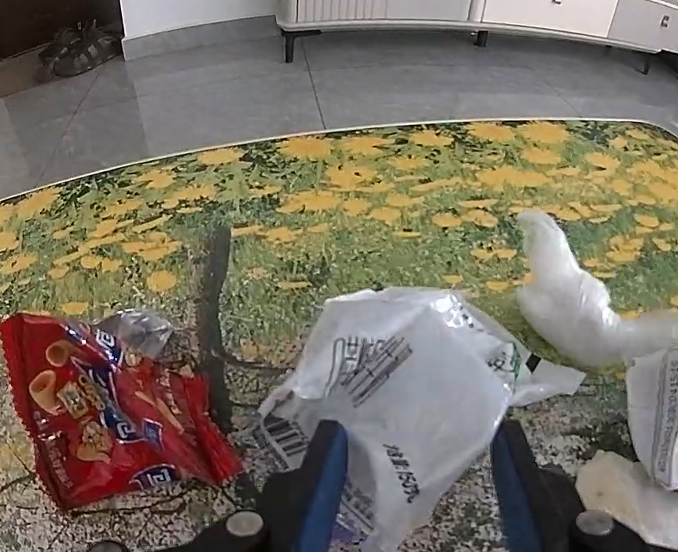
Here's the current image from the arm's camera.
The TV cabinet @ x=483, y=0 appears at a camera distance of 140.1 cm.
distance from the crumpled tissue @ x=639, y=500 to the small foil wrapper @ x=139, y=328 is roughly 20.3 cm
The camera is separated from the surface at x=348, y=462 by 11.3 cm.
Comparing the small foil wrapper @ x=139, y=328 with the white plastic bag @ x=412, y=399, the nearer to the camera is the white plastic bag.
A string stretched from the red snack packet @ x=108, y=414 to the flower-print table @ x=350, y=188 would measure 18.3 cm.
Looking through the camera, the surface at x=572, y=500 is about 7.7 cm away.
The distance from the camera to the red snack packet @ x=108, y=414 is 15.1 cm.
